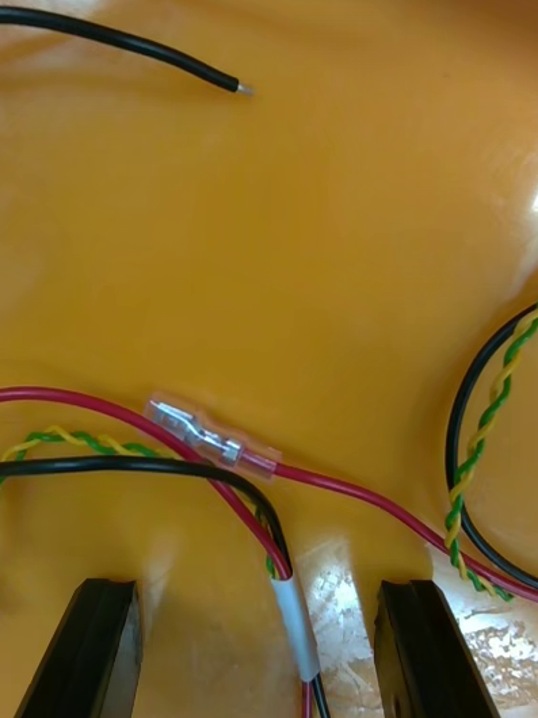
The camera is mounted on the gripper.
Q: I need the depth offset of the spot at column 152, row 673 relative to the spot at column 283, row 342, please. Answer in m.
A: The spot at column 152, row 673 is farther by 0.023m.
Q: Distance of the spot at column 465, row 87 from the lens (m)?
A: I'd say 0.073m.
Q: Given 0.05m, is the spot at column 186, row 469 nearer the camera than that?
A: No
Q: Distance, the spot at column 186, row 469 to the spot at column 152, row 673 (m)?
A: Roughly 0.050m in a straight line.
Q: Camera distance of the spot at column 90, row 650 (m)?
A: Looks like 0.083m.
